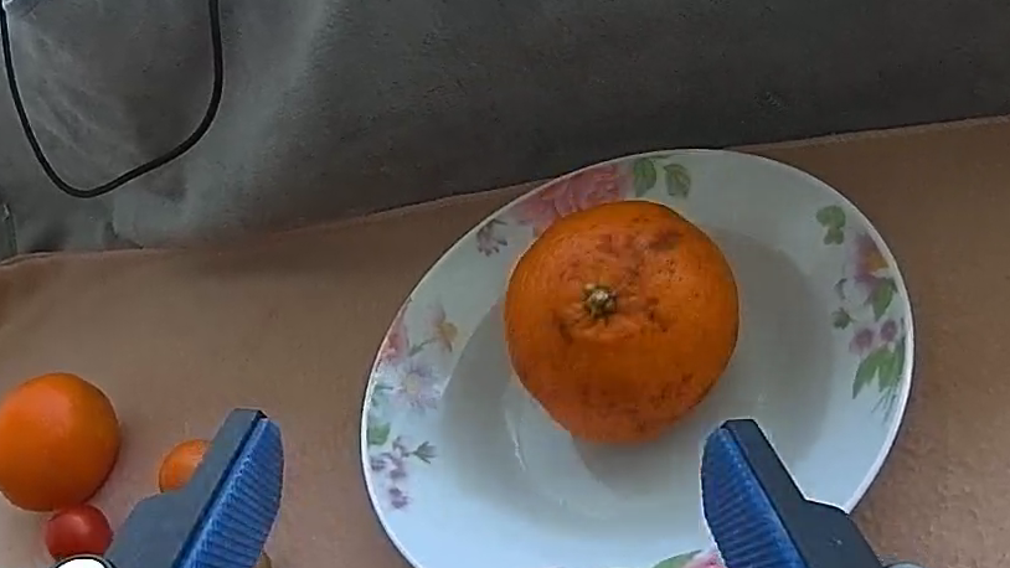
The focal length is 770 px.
1. Does a 2 inches opening suffice to grasp the orange at [621, 313] across its width?
A) No B) Yes
A
2. How far does the orange at [621, 313] sit from the white floral plate at [531, 525]?
A) 2.8 inches B) 1.1 inches C) 1.8 inches D) 0.7 inches
A
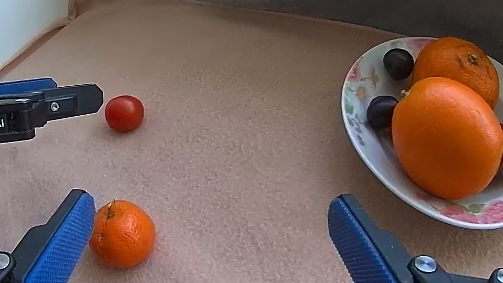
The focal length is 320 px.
3. Does a 2 inches opening suffice to grasp the tomato at [123, 111] across its width?
A) Yes B) No
A
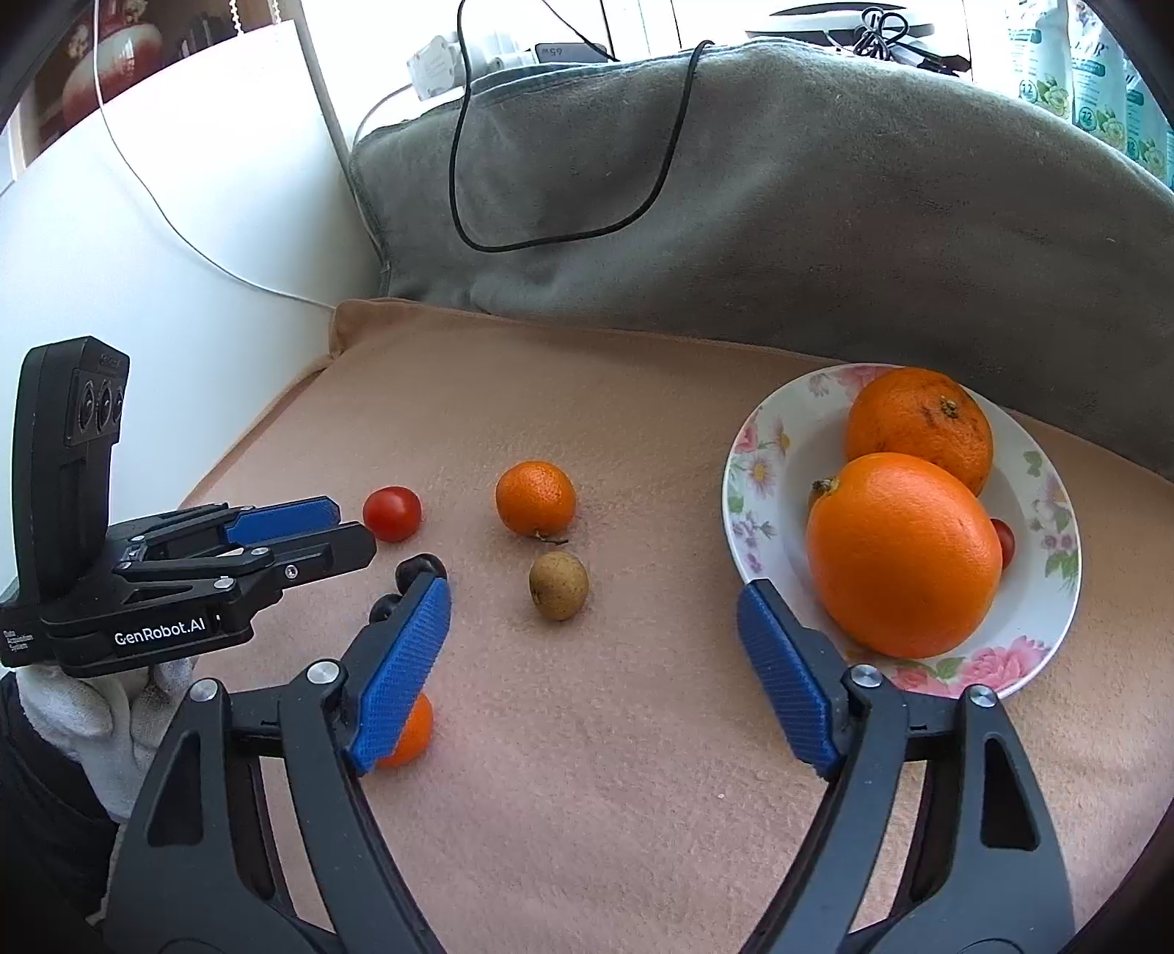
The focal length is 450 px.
4. Does a 0.5 inches opening suffice to grasp the small brown round fruit at [556, 574] across its width?
A) No B) Yes
A
